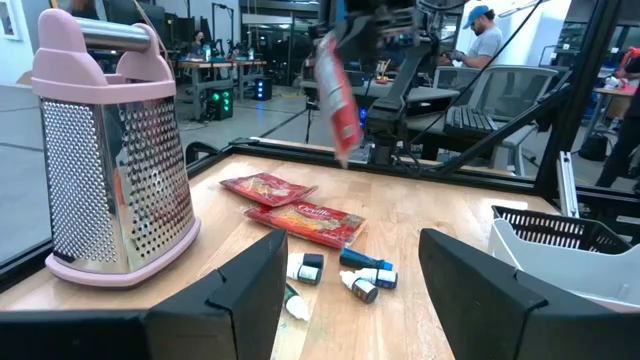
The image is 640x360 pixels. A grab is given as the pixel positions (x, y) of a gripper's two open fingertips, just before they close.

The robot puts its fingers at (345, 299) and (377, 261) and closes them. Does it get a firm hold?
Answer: Yes

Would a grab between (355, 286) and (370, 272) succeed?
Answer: No

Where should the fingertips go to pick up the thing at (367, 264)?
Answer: [[335, 257], [403, 277]]

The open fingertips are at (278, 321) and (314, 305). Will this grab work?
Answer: Yes

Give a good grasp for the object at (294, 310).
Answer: [[278, 315], [311, 305]]

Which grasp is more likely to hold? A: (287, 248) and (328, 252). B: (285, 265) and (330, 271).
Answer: B

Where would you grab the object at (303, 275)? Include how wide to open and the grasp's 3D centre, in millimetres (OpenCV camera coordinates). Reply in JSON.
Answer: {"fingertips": [[286, 267], [330, 270]], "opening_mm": 54, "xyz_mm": [-17, 103, 390]}

